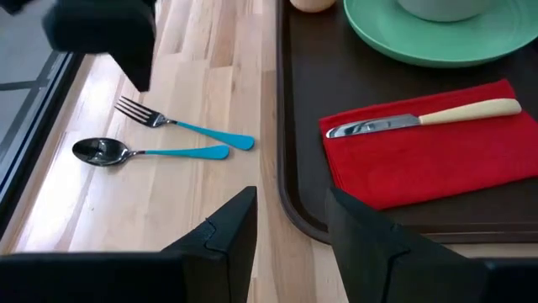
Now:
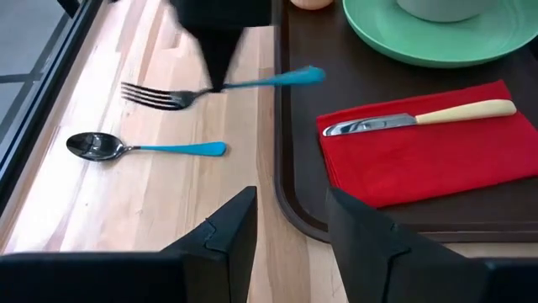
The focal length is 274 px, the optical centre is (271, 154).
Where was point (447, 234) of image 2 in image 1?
[449, 235]
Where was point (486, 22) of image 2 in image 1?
[489, 21]
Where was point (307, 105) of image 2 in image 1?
[310, 107]
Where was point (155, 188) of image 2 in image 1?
[160, 191]
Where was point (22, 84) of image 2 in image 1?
[28, 91]
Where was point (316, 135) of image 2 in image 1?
[320, 137]
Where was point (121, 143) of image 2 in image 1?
[126, 148]
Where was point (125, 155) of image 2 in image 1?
[130, 160]
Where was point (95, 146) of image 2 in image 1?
[100, 152]
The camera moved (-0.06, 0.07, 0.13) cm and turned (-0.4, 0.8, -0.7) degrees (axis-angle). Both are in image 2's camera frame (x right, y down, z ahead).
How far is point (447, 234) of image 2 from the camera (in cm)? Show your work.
Same point in image 1: (449, 235)
Lens distortion: small
With the camera's turn undone = (449, 235) rotated by (0.4, -0.8, 0.7) degrees = (442, 234)
Shift in x = 442 - 447 = -5 px, too small to triangulate
Estimated depth ≈ 24.5 cm
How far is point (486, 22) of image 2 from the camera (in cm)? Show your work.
Same point in image 1: (489, 21)
Lens distortion: small
With the camera's turn undone = (489, 21) rotated by (0.4, -0.8, 0.7) degrees = (485, 23)
Shift in x = 485 - 486 = -1 px, too small to triangulate
Estimated depth ≈ 36.6 cm
